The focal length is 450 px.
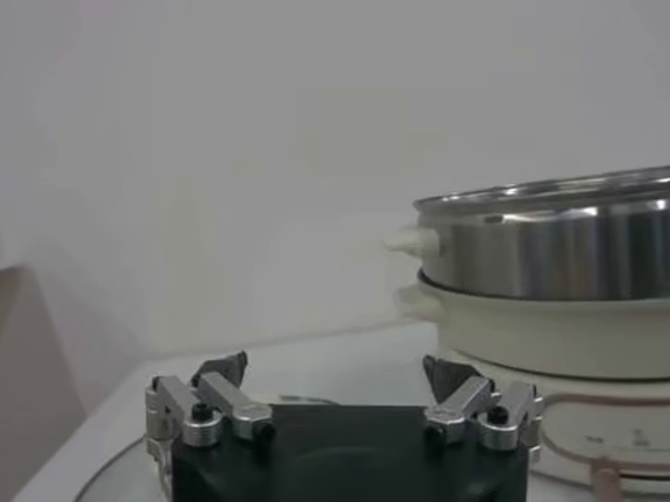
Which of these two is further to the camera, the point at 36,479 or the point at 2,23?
the point at 2,23

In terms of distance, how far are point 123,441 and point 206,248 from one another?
32.8 cm

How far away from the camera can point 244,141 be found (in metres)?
0.725

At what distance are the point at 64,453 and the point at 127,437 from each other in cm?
6.9

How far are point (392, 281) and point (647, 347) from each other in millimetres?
490

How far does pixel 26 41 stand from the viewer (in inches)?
26.80

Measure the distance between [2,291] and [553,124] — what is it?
967 millimetres

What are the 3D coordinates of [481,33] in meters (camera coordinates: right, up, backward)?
(0.234, 0.348, -0.725)

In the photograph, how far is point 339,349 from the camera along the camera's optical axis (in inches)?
27.32

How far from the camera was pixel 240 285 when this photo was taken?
0.760 meters

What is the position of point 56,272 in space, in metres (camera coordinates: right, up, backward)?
(-0.471, -0.036, -0.739)

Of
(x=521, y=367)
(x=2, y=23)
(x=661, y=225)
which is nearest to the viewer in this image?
(x=661, y=225)

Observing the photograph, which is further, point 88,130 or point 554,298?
point 88,130

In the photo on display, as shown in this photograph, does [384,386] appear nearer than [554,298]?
No

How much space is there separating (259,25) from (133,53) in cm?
20.5

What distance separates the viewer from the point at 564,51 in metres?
0.736

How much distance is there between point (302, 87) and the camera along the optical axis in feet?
2.358

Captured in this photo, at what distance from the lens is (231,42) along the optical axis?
701mm

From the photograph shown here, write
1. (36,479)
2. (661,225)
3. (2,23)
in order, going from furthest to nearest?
1. (2,23)
2. (36,479)
3. (661,225)

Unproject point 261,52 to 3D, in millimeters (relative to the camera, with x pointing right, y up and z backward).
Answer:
(-117, 314, -706)

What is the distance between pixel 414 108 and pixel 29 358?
2.574 ft

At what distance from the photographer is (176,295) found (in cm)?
75.6

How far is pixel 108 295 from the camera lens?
29.54 inches
